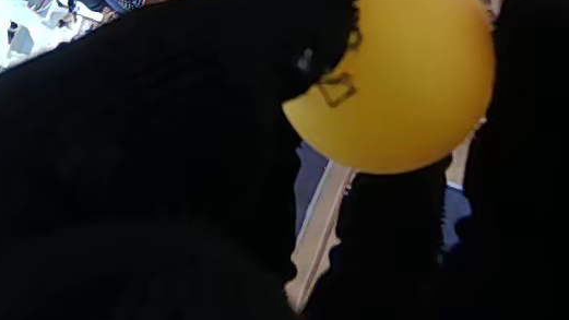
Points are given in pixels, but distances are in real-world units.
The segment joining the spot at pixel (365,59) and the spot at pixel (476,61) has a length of 0.8 inches.
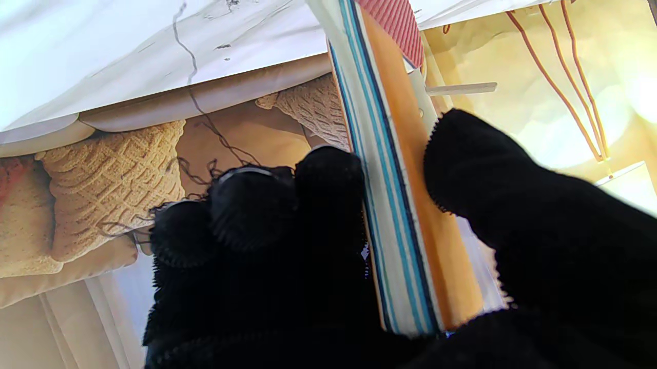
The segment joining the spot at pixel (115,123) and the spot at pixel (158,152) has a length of 3.2 inches.
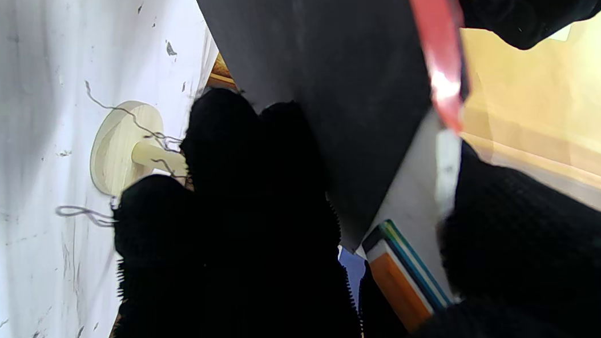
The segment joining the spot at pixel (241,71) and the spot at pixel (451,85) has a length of 4.6 inches.
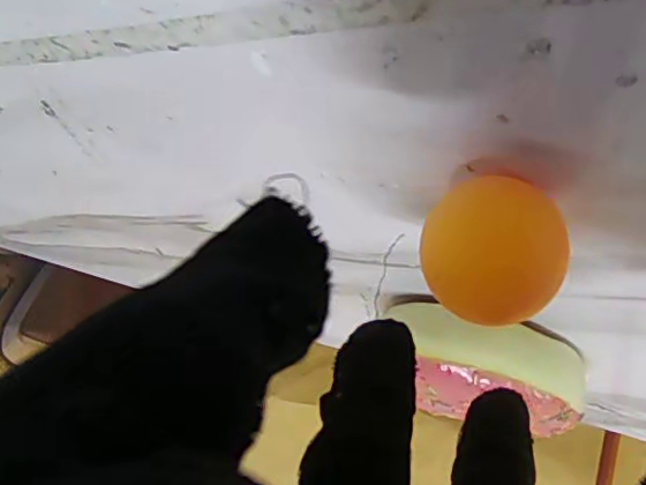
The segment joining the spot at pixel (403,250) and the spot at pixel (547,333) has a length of 3.0 inches.
